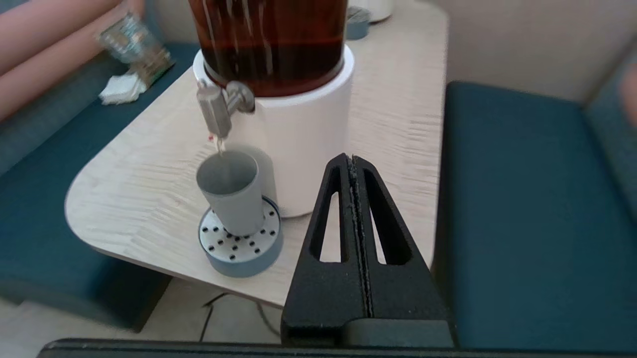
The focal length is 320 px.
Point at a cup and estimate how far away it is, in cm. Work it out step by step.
Pixel: (229, 183)
Endpoints: (225, 151), (234, 234)
Size in pixels = √((234 − 225)² + (234 − 151)²) = 83 px
Real size ≈ 11.8 cm
Depth = focal length × real size / size in pixels = 320 × 11.8 / 83 = 45.5 cm
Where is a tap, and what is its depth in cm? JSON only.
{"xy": [220, 107], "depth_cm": 32.5}
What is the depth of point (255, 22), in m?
0.306
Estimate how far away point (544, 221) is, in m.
0.901
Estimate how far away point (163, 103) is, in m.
0.740
